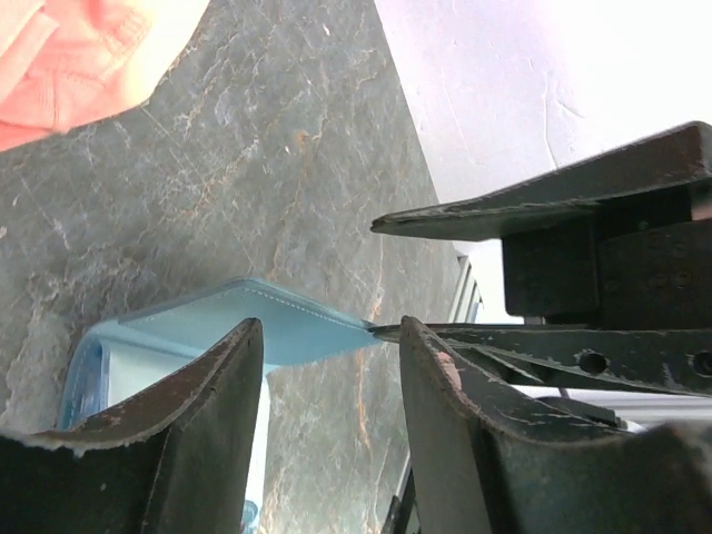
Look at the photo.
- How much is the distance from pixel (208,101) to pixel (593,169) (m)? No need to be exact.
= 0.19
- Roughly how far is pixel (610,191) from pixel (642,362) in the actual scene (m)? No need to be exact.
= 0.06
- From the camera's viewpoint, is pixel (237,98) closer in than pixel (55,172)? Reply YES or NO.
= NO
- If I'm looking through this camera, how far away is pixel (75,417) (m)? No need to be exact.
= 0.17
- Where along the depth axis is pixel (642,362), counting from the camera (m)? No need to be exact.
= 0.17
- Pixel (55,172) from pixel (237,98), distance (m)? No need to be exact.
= 0.13
